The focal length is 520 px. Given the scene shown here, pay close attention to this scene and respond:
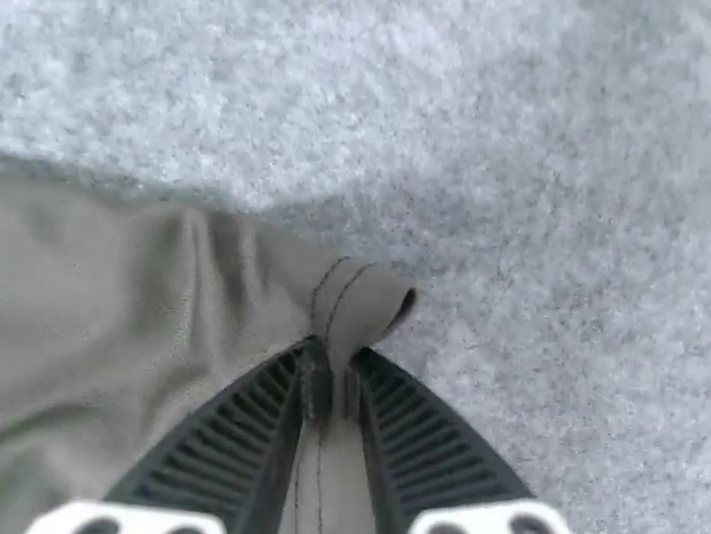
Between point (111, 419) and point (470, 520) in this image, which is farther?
point (111, 419)

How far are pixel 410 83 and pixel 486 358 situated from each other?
87mm

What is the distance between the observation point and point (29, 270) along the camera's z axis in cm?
13.5

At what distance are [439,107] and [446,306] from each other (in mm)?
59

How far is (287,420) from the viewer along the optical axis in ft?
0.334

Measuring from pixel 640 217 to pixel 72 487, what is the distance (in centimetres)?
18.5

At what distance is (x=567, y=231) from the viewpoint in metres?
0.158

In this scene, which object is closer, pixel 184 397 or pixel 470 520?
pixel 470 520

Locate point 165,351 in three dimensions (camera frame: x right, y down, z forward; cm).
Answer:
(-5.2, 2.3, 14.3)

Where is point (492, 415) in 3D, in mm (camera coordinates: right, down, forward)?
(45, 48, 168)

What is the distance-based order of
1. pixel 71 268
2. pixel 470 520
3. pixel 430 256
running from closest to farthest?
pixel 470 520, pixel 71 268, pixel 430 256

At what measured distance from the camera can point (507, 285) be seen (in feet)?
0.525

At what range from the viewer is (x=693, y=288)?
0.165m

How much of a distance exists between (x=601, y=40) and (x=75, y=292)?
161mm

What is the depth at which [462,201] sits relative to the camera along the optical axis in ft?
0.506

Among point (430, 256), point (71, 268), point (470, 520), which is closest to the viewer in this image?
point (470, 520)

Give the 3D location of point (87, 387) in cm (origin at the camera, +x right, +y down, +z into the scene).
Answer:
(-7.3, 3.3, 14.4)

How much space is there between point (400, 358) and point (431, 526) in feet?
0.299

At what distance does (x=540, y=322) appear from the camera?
0.535 feet

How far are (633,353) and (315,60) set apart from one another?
13.5 centimetres

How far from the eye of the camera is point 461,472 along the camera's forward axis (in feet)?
0.278

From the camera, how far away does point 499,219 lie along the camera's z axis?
0.156m

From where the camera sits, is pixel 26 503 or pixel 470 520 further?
pixel 26 503
